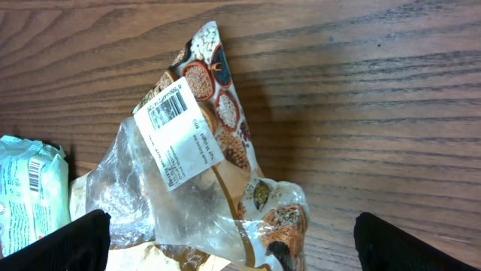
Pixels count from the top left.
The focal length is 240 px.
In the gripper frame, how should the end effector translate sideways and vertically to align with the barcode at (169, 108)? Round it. It's 4 cm left and 3 cm up in the gripper's frame.
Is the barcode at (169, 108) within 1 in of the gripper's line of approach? Nope.
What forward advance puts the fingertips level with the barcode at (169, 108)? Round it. It's 5 cm.
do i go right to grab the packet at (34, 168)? Nope.
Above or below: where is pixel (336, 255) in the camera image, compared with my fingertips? In the camera image, pixel (336, 255) is below the fingertips.
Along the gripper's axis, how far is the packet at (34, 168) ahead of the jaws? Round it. About 9 cm along the axis.
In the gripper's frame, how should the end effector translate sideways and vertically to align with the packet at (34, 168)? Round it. To center the packet at (34, 168) on the tool axis, the gripper moves 16 cm left and 3 cm down.
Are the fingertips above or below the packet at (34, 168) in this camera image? In the camera image, the fingertips are below the packet at (34, 168).
